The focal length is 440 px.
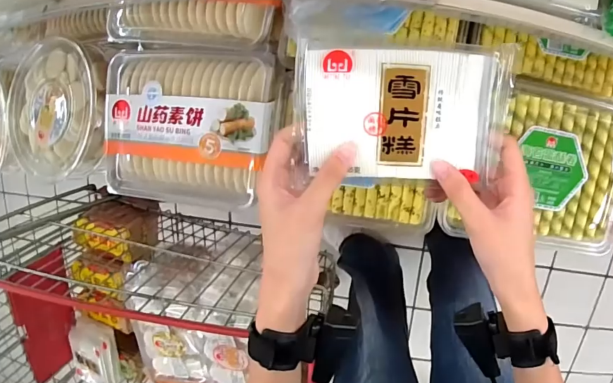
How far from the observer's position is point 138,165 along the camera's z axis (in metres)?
0.61

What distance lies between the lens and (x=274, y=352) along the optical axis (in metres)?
0.32

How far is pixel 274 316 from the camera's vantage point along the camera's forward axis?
0.33m

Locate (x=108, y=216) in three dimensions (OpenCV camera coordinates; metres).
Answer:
(-0.399, 0.033, 0.798)

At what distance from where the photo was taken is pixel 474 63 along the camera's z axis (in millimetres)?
300

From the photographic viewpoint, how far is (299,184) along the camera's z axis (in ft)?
1.17

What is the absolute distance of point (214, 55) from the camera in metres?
0.54

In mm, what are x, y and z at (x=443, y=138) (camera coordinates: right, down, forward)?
(104, -43, 323)

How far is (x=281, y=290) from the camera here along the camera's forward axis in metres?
0.33

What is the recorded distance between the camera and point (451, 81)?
304 mm

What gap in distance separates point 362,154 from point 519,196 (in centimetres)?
12.7

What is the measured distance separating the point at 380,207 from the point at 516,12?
30.8 centimetres

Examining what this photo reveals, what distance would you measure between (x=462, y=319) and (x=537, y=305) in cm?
7.8

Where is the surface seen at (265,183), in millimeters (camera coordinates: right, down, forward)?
(-32, -7, 339)

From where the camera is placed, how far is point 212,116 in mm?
543

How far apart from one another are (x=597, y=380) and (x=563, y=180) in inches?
51.17
